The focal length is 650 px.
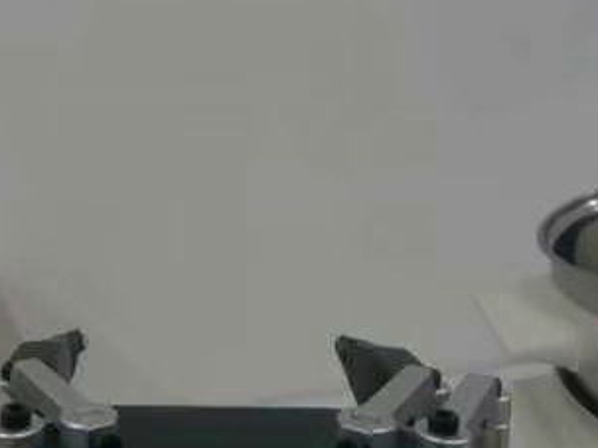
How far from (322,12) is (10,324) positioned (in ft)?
1.559

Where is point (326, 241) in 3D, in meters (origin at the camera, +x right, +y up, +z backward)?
(0.025, -0.017, -0.686)

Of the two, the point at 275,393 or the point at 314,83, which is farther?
the point at 275,393

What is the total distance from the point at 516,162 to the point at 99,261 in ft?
1.432

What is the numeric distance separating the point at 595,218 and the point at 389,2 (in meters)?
0.309

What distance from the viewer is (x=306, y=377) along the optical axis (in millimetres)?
712

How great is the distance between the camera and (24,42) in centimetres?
63.9

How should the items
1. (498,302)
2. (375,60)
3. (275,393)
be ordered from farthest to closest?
(275,393) > (375,60) > (498,302)

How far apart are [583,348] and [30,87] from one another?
559 millimetres

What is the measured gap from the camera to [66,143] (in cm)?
65.9

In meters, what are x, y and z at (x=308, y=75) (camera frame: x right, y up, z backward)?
(0.008, 0.149, -0.656)

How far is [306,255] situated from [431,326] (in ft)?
0.478

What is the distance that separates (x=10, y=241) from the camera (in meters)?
0.676

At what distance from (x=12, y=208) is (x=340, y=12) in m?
0.401

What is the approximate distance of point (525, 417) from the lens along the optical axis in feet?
1.278

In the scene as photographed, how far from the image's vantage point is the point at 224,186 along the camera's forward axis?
673 millimetres

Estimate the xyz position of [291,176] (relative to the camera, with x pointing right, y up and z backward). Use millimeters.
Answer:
(-10, 49, -673)

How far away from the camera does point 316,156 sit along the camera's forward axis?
2.201 ft

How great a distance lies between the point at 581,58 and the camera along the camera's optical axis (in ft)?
2.169

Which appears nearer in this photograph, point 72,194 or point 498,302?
point 498,302

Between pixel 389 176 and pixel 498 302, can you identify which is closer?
pixel 498 302

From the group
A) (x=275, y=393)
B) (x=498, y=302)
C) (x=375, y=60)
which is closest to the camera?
(x=498, y=302)

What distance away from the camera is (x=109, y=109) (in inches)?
25.77
